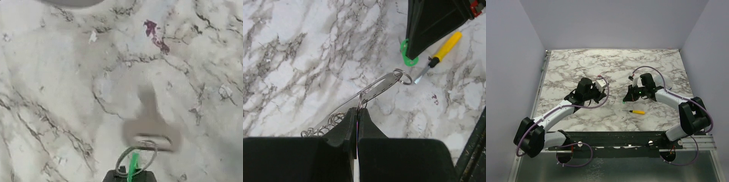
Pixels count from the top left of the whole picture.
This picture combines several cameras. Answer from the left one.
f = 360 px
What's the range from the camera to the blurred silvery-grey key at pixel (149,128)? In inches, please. Somewhere near 8.7 inches.
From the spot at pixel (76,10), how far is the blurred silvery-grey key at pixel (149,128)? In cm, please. Just about 10.0 centimetres.
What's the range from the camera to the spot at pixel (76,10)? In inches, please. 10.2 inches from the camera.
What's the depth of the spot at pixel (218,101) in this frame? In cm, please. Its depth is about 19.4 centimetres.
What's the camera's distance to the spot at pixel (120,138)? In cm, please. Somewhere near 23.7 centimetres.
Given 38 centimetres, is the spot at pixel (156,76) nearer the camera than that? Yes.
